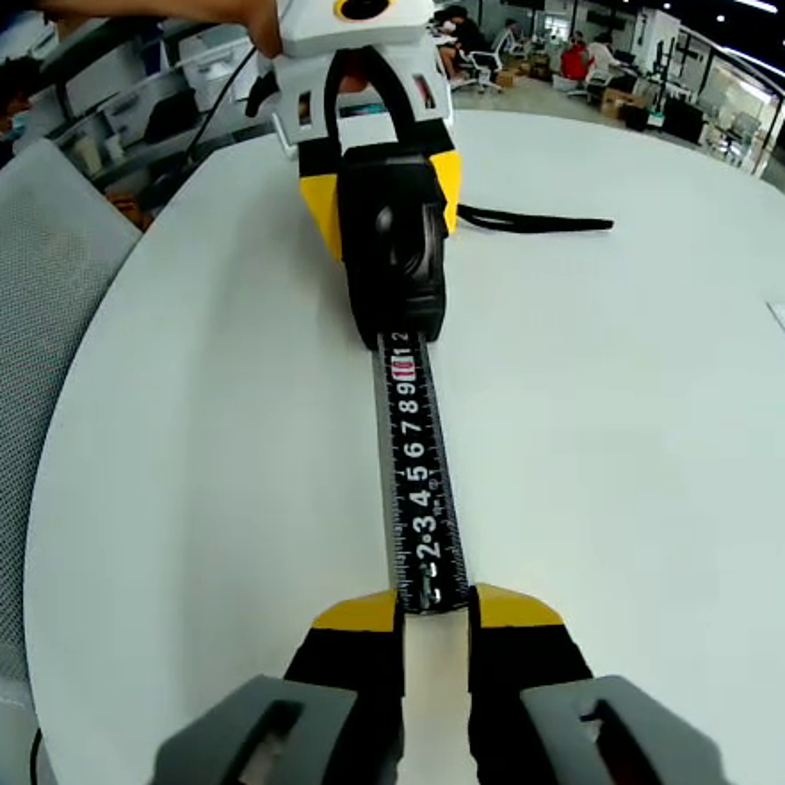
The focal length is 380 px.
Q: From where this photo was taken, how far away is the black tape measure located at (431, 582)? A rough figure will do. Write numbers in words.
A: one hundred seventeen millimetres
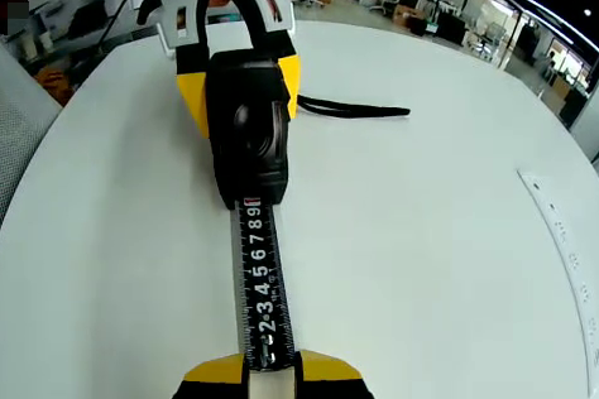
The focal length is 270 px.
Q: From where this photo was taken, how far away is the black tape measure located at (266, 315)? A rough figure will do. Write numbers in words.
A: one hundred twenty-four millimetres
